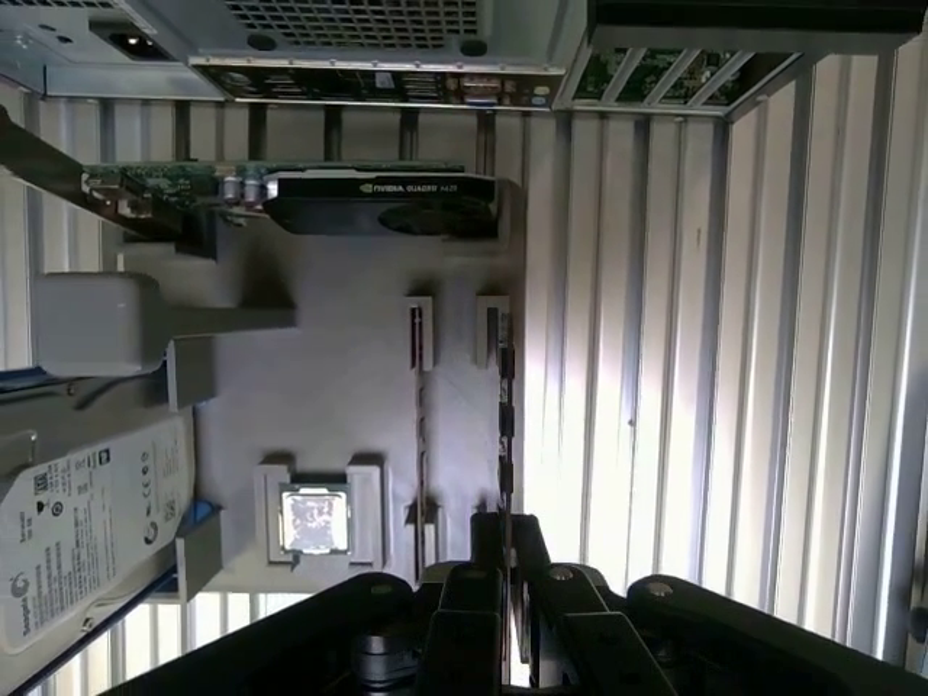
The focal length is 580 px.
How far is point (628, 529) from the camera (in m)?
0.305
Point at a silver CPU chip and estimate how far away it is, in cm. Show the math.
Position in the image: (313, 511)
Endpoints: (314, 486), (314, 554)
Size in the image = 554 - 486 = 68 px
True size ≈ 3.5 cm
Depth = focal length × true size / size in the image = 580 × 3.5 / 68 = 29.9 cm
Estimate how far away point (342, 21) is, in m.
0.197
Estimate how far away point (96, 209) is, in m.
0.217
